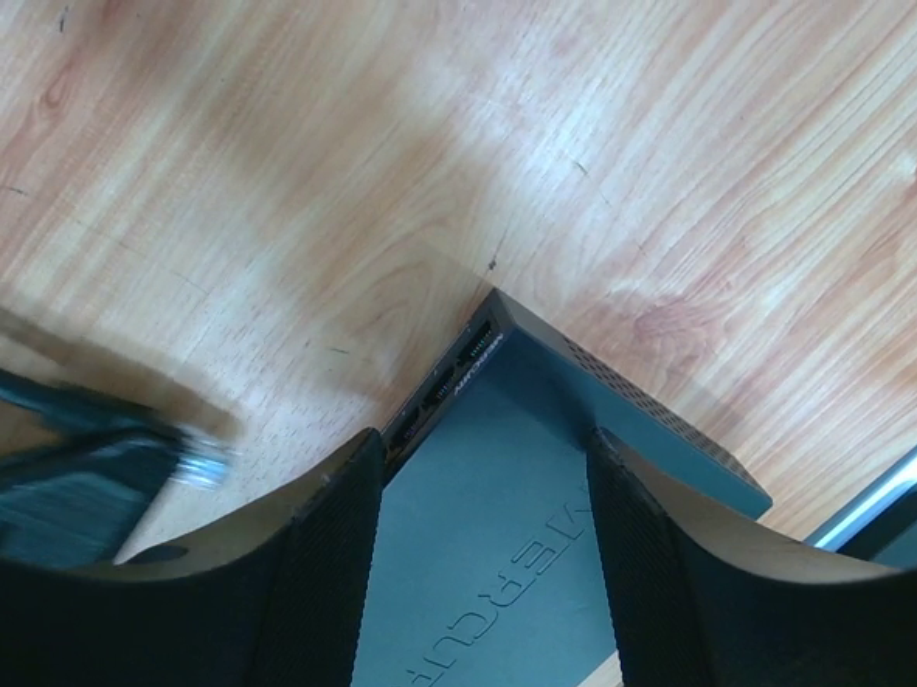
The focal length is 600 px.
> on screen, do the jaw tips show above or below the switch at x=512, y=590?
The jaw tips appear above the switch at x=512, y=590 in the picture.
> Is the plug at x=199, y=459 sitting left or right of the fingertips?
Left, that's it.
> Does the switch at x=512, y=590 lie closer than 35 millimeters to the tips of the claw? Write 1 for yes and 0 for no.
0
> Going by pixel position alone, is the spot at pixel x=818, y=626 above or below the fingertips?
The spot at pixel x=818, y=626 appears below the fingertips in the frame.
